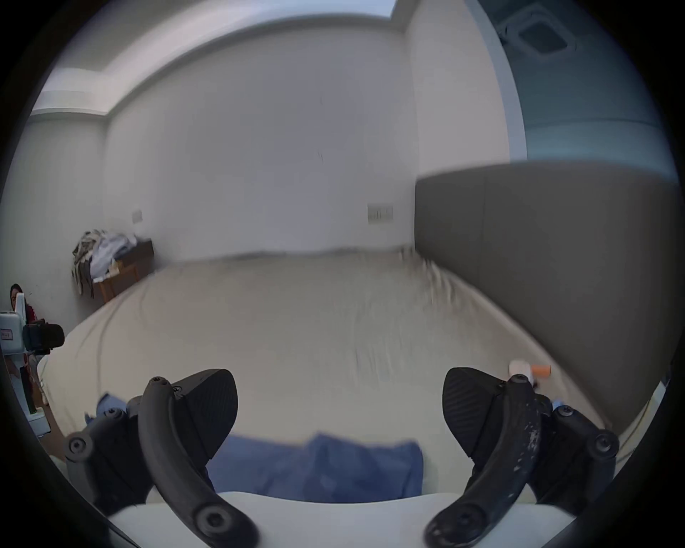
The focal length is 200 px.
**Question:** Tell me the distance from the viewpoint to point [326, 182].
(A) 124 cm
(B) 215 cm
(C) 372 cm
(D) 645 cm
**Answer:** A

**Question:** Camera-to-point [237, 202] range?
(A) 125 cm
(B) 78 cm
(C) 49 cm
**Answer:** A

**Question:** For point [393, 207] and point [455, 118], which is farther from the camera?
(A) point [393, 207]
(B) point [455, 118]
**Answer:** A

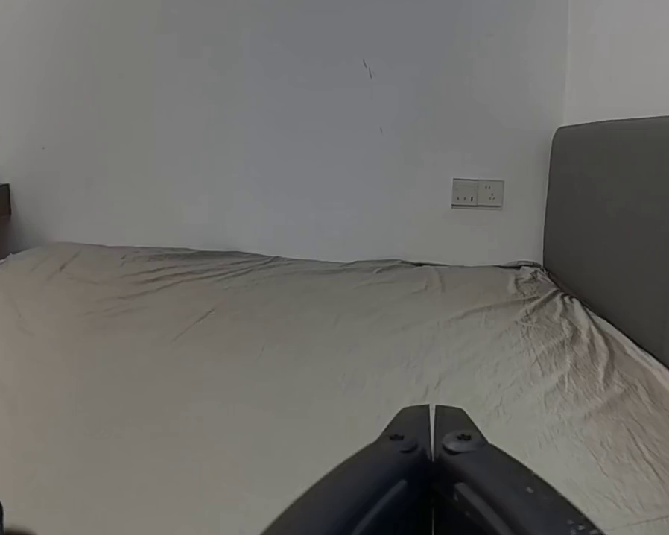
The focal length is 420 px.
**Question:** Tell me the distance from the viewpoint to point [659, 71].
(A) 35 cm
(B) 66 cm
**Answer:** B

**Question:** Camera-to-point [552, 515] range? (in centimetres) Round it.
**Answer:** 6 cm

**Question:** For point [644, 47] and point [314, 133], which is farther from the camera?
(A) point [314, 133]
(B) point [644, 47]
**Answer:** A

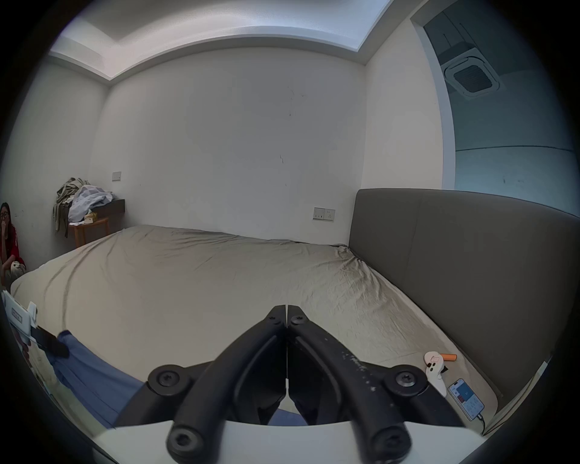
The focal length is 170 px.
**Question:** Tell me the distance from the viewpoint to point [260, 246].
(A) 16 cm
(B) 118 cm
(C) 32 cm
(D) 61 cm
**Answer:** B

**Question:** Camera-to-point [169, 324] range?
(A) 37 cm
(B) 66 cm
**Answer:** A

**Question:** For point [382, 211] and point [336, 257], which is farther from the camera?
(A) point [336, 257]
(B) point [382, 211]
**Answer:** A

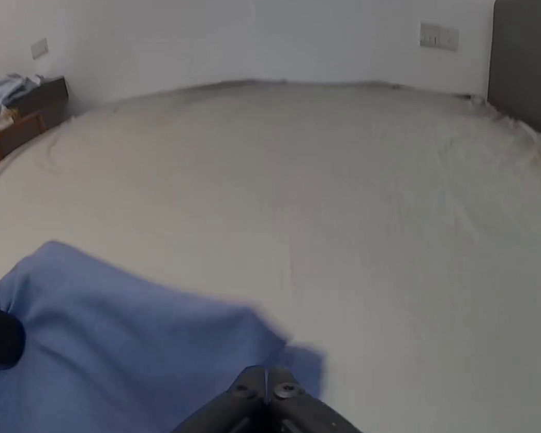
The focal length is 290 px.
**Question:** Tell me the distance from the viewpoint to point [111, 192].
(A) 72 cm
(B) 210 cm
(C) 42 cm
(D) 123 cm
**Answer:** C

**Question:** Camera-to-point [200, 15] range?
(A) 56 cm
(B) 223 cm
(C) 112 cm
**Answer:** C

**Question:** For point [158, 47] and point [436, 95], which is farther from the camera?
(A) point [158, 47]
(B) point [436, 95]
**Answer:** A

